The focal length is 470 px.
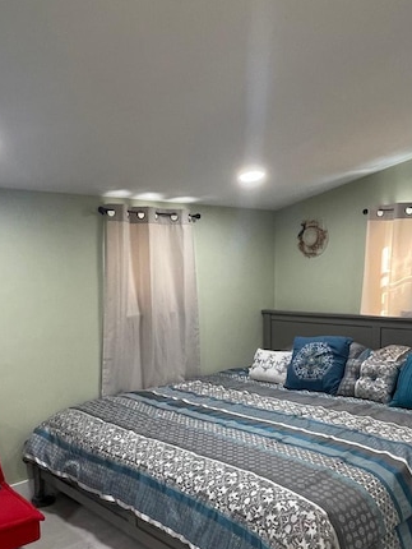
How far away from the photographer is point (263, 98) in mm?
2329

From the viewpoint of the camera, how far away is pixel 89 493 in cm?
239

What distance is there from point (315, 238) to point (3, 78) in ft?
9.69

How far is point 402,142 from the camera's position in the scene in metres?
3.19

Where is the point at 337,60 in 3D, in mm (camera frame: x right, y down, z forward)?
(527, -814, 2103)

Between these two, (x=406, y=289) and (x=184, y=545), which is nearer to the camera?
(x=184, y=545)

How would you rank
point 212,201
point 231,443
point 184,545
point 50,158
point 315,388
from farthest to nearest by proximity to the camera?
point 212,201
point 315,388
point 50,158
point 231,443
point 184,545

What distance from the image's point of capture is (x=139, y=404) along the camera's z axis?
2973 mm

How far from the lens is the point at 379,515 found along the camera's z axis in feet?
5.49

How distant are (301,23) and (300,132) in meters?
0.95

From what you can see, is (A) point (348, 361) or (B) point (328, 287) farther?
(B) point (328, 287)

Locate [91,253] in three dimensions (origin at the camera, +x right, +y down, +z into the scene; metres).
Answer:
(-0.79, -0.11, 3.39)

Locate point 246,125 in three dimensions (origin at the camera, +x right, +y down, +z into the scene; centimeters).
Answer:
(21, -71, 261)

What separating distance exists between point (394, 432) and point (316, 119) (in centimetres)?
166

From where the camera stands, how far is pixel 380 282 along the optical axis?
3.71m

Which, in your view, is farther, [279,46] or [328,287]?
[328,287]

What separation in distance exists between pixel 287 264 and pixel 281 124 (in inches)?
80.3

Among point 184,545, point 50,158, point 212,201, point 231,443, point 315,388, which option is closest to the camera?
point 184,545

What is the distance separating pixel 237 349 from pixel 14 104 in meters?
2.84

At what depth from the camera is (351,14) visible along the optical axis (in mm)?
1836

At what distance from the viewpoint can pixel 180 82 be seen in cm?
210

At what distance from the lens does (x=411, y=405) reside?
9.23ft

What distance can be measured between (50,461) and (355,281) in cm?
272
